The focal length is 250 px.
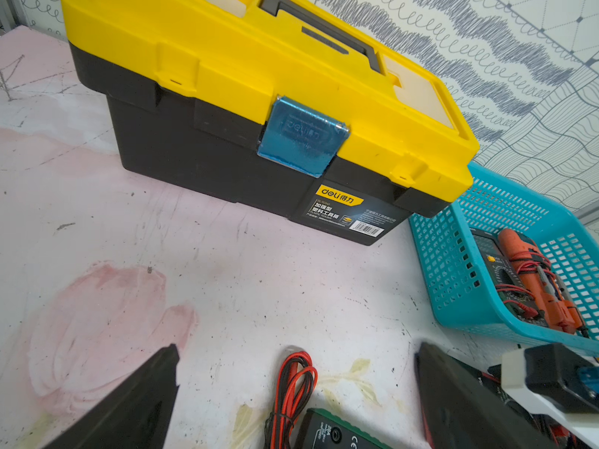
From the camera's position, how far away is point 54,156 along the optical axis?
0.855 feet

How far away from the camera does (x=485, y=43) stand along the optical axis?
36.8 cm

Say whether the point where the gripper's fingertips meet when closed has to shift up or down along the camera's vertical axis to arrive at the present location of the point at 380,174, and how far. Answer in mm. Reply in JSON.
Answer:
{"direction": "up", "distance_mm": 93}

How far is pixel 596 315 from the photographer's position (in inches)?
15.84

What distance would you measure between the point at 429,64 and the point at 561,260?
0.410 meters

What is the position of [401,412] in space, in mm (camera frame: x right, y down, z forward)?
(105, 180, 263)

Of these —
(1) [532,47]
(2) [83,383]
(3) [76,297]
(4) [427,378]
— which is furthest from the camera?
(1) [532,47]

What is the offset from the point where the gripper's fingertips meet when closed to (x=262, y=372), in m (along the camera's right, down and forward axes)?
(-0.033, 0.078, 0.137)

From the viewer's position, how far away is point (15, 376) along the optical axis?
0.569 ft

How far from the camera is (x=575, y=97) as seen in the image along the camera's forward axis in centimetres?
42.4

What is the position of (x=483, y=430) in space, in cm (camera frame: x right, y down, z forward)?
(4.7, 5.0, 6.6)

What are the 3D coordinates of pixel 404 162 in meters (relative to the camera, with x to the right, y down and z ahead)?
(0.097, -0.054, 0.231)

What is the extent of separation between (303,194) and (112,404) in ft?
0.790

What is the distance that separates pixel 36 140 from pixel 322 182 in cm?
30.3

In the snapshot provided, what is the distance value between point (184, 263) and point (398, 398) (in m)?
0.259

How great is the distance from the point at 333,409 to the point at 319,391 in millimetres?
19

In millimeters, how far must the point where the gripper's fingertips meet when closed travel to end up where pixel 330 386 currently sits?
185

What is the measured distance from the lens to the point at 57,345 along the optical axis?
189mm

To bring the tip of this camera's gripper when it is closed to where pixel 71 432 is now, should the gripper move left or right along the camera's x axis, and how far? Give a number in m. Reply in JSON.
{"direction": "left", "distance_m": 0.052}

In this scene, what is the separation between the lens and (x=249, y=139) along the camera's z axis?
21.8cm

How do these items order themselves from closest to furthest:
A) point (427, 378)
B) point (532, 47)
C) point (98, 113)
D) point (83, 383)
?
point (427, 378)
point (83, 383)
point (98, 113)
point (532, 47)

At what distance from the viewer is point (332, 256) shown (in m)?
0.333

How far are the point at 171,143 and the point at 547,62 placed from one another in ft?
1.803

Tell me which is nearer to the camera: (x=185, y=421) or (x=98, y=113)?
(x=185, y=421)

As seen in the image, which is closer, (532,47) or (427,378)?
(427,378)

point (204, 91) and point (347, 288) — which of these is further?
point (347, 288)

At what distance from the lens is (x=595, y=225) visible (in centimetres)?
63.4
